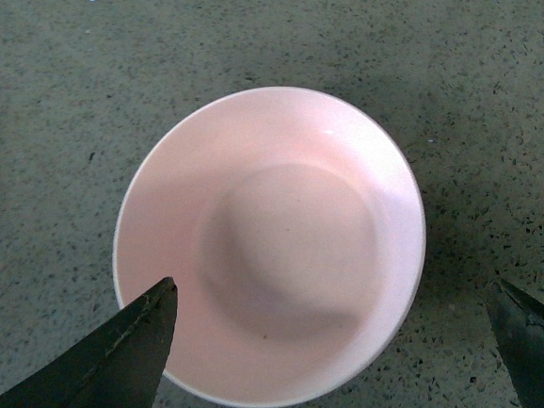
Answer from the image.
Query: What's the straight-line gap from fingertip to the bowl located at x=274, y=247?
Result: ~7.7 cm
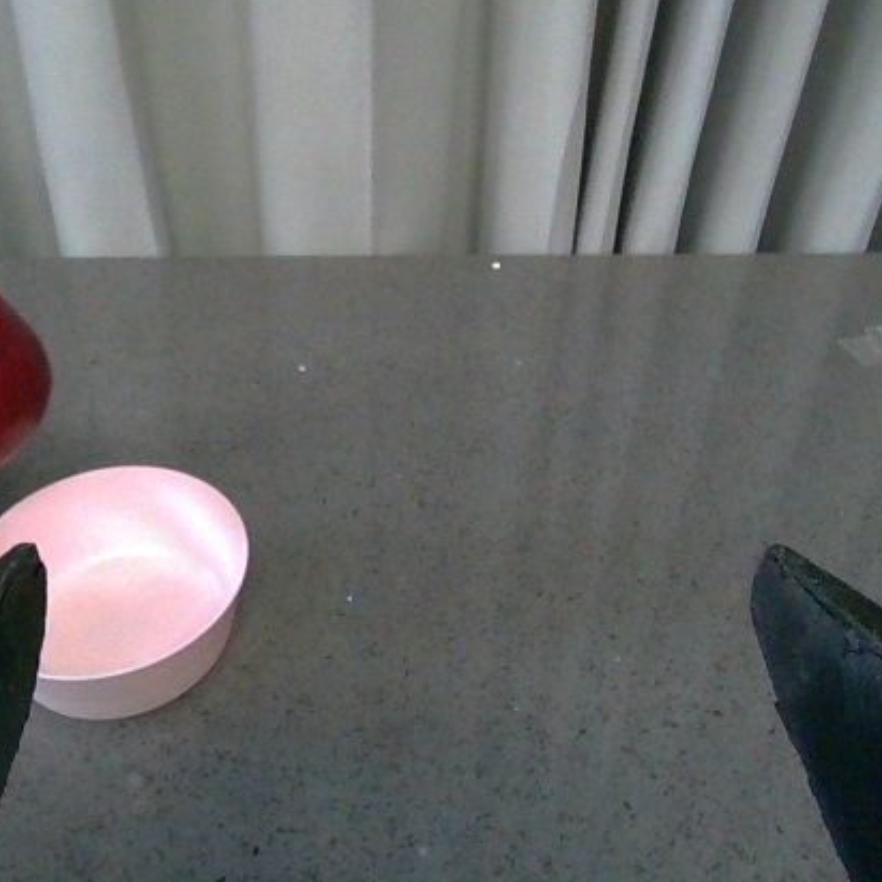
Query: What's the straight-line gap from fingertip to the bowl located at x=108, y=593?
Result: ~33.1 cm
